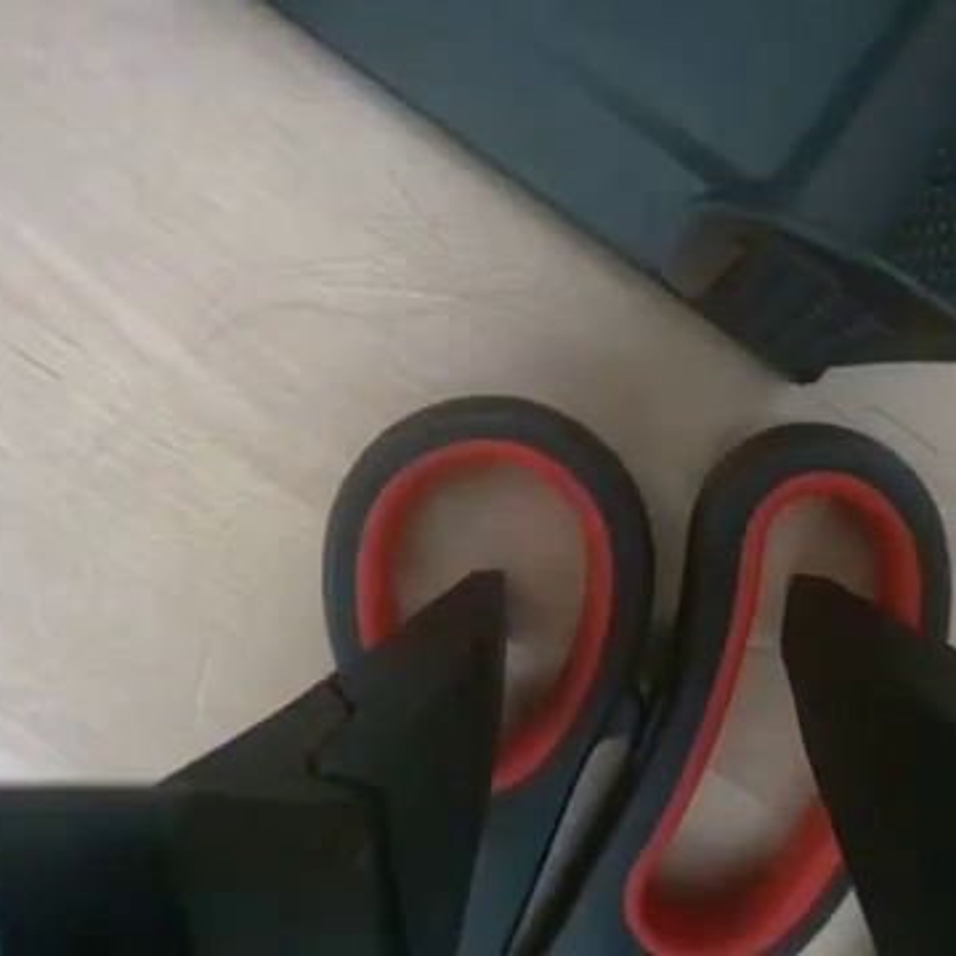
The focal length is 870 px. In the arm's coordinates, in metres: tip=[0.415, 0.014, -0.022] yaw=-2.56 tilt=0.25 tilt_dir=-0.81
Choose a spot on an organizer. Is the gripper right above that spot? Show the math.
Organizer: pixel (869, 160)
Spot straight below the gripper: (656, 622)
Offset right in the image ≈ 0.020 m
Offset up in the image ≈ 0.053 m
Image right, in the arm's axes = (cos(yaw), sin(yaw)) = (cos(-2.56), sin(-2.56)) = (-0.836, -0.549)
Image up, in the arm's axes = (-sin(yaw), cos(yaw)) = (0.549, -0.836)
Move = offset right × image right + offset up × image up = 0.020 × (-0.836, -0.549) + 0.053 × (0.549, -0.836) = (0.012, -0.055) m
Target = tip + move = (0.415, 0.014) + (0.012, -0.055) = (0.427, -0.041) m
Length of the move = √(0.012² + (-0.055)²) = 0.056 m
Lined up (within 0.02 m)? 0.056 ≥ 0.02, so no
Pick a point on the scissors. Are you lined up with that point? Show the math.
Scissors: pixel (641, 598)
Spot straight below the gripper: (656, 622)
Offset right in the image ≈ -0.002 m
Offset up in the image ≈ 0.007 m
Image right, in the arm's axes = (cos(yaw), sin(yaw)) = (cos(-2.56), sin(-2.56)) = (-0.836, -0.549)
Image up, in the arm's axes = (-sin(yaw), cos(yaw)) = (0.549, -0.836)
Move = offset right × image right + offset up × image up = -0.002 × (-0.836, -0.549) + 0.007 × (0.549, -0.836) = (0.006, -0.005) m
Target = tip + move = (0.415, 0.014) + (0.006, -0.005) = (0.421, 0.009) m
Length of the move = √(0.006² + (-0.005)²) = 0.008 m
Lined up (within 0.02 m)? 0.008 < 0.02, so yes
